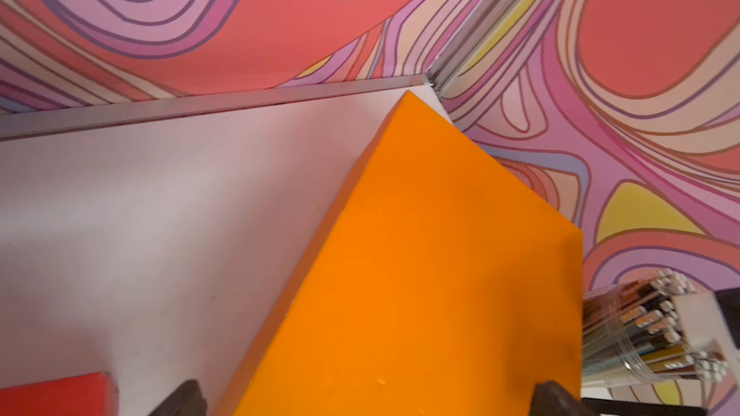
### How far does the TCP still need to travel forward to reach the level of the orange lid?
144 mm.

### The orange lid right of the gripper?
Yes.

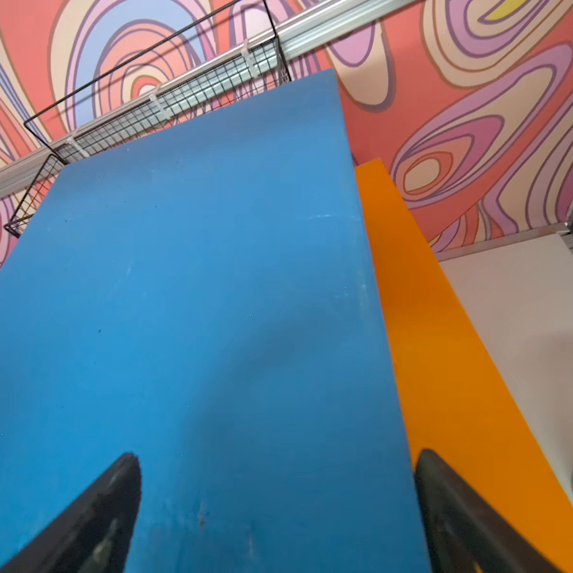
### How far does the TCP still need to travel forward to reach the level of the orange box at pixel (496, 454)?
59 mm.

### The blue lid at pixel (185, 411) right of the gripper?
No.

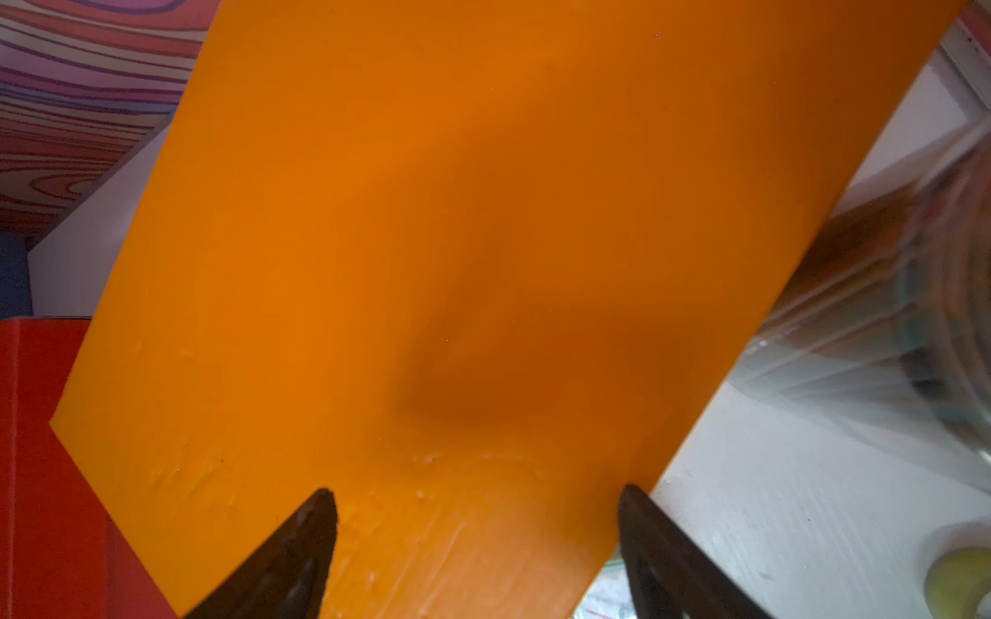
### How far does the TCP still need to travel forward to reach the level of the lid at pixel (429, 214)?
66 mm.

### The lid at pixel (429, 214) right of the gripper?
No.

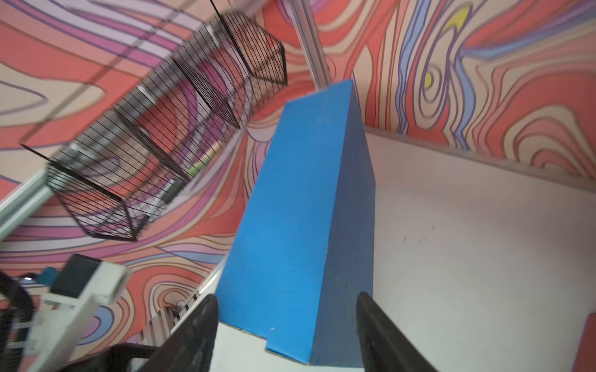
### How far does the TCP still need to travel forward to reach the level of the blue shoebox at pixel (296, 209)?
102 mm.

